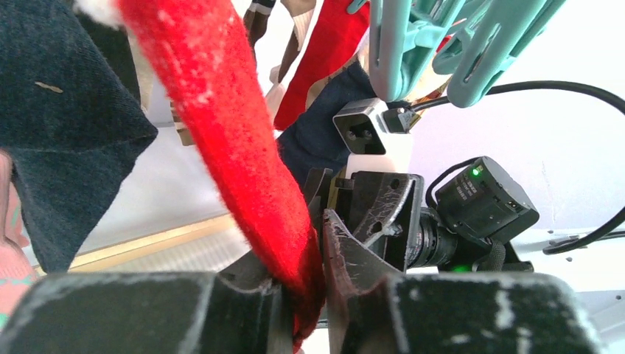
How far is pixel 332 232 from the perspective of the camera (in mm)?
109

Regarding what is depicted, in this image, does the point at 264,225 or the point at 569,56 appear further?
the point at 569,56

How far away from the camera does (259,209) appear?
67mm

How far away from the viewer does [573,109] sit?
0.610m

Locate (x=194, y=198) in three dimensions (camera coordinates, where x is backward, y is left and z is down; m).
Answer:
(-0.589, 0.223, 0.037)

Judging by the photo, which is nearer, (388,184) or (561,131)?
(388,184)

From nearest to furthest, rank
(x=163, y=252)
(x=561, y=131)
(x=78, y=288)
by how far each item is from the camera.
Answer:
(x=78, y=288)
(x=163, y=252)
(x=561, y=131)

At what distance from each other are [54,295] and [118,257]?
0.467m

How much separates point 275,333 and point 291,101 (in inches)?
18.10

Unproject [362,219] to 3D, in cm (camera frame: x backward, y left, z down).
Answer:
(-22.9, -3.5, 3.0)

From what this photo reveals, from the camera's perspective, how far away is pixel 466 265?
0.287 metres

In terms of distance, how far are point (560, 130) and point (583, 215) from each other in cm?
17.9

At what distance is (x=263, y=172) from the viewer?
0.218 ft

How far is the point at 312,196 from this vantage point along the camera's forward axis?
0.875 feet

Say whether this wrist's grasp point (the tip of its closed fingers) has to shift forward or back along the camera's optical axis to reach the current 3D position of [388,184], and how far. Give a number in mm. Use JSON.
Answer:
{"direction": "forward", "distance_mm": 76}

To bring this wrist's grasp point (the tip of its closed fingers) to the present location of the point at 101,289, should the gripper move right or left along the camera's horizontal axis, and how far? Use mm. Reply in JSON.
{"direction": "left", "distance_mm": 21}

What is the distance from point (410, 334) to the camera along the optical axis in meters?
0.031

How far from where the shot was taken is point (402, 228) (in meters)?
0.209

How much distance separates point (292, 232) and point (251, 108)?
35 mm

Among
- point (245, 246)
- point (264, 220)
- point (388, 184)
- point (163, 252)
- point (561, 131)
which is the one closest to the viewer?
point (264, 220)

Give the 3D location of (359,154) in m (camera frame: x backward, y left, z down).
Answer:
(-0.274, -0.039, -0.021)

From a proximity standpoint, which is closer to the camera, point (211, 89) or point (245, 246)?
point (211, 89)

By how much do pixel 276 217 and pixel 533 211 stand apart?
24.6 cm

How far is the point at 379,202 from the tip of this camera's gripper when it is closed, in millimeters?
86

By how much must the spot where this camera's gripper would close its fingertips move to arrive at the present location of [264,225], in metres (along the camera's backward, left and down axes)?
(0.080, 0.009, -0.007)

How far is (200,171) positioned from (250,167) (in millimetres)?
621

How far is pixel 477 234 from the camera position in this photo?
10.31 inches
